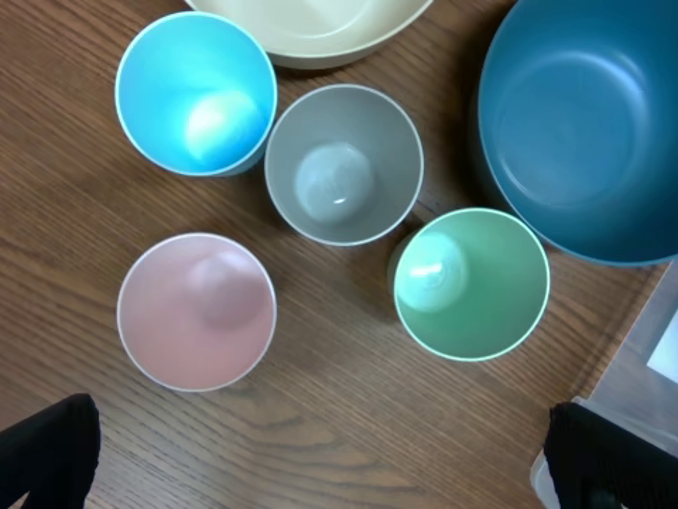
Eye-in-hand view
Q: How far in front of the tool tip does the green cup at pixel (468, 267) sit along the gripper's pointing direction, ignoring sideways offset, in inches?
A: Approximately 7.9 inches.
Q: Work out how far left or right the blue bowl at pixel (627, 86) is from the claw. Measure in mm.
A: Close to 202 millimetres to the right.
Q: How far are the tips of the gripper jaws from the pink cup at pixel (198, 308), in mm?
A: Around 215 millimetres, I'd say.
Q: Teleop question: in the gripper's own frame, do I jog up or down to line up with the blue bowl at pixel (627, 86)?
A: You'd move up.
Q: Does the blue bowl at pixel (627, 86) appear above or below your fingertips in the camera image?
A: In the camera image, the blue bowl at pixel (627, 86) is above the fingertips.
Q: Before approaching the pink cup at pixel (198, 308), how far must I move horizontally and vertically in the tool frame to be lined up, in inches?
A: To line the gripper up with the pink cup at pixel (198, 308) in its own frame, it should move 3.3 inches to the left and 3.4 inches down.
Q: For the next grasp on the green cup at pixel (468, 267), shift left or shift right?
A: Right!
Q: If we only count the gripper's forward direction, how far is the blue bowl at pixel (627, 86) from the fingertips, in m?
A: The blue bowl at pixel (627, 86): 0.255 metres.
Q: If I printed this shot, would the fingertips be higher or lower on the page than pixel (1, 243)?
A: In the shot, the fingertips appear lower than pixel (1, 243).
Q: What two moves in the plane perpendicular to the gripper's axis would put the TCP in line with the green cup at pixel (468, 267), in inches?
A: Move 3.7 inches to the right and 2.7 inches down.
